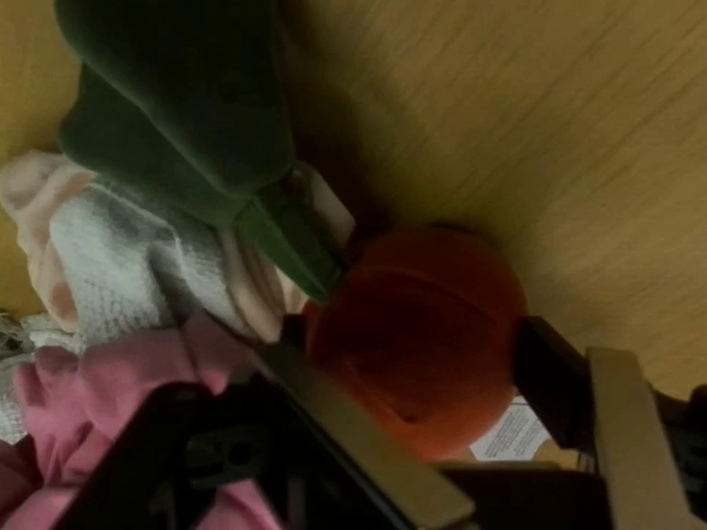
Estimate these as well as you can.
line length the surface at (706,467) to the surface at (43,396): 19.8 cm.
nearer of the surface at (605,132) and the surface at (706,467): The surface at (706,467).
the surface at (392,50) vs the surface at (146,25) nearer camera: The surface at (146,25).
